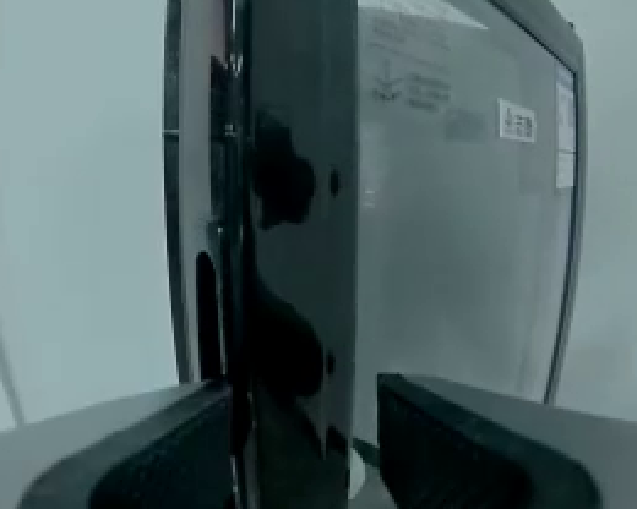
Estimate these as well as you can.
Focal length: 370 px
How far is point column 109, row 243 from where the picture was taken? No need to be exact.
Answer:
about 541mm
farther from camera: point column 576, row 346 or point column 145, row 111?
Answer:
point column 576, row 346
What's the depth to point column 8, row 126? No need to be exact.
Answer:
about 424mm
Tell me which of point column 94, row 59 and point column 145, row 343 sits nearer to the lens.
Answer:
point column 94, row 59
what is distance between point column 15, row 245 and point column 145, row 111
No need to be exact.
Answer:
about 296mm
I want to know how far point column 15, row 245 is from the camera. No need to be exact.
Answer:
about 472mm
Now find how far point column 145, row 343 is from point column 109, row 243. No need to be exact.
Answer:
about 188mm
